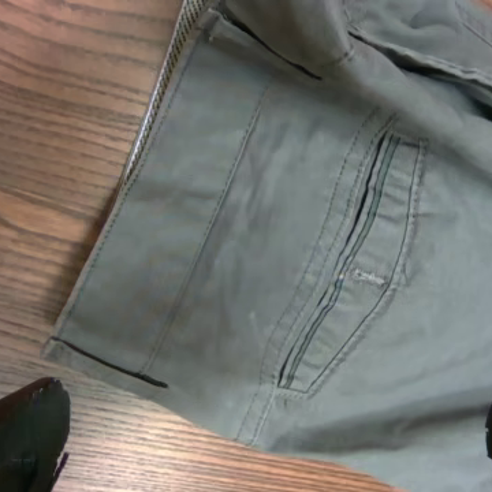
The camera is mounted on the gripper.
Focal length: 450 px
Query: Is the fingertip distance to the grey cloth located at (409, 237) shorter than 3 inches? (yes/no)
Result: no
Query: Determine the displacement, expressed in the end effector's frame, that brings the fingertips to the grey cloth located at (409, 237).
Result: right 2.7 inches / down 1.1 inches / forward 5.8 inches
